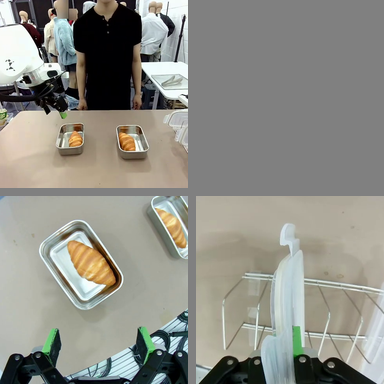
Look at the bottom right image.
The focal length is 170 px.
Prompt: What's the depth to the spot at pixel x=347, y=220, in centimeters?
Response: 23.3

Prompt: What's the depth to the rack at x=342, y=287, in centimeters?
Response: 26.2

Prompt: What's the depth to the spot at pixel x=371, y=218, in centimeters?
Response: 23.0

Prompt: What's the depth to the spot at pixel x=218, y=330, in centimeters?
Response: 29.0

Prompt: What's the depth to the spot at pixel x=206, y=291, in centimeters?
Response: 26.9

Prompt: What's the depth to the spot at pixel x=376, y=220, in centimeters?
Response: 23.1

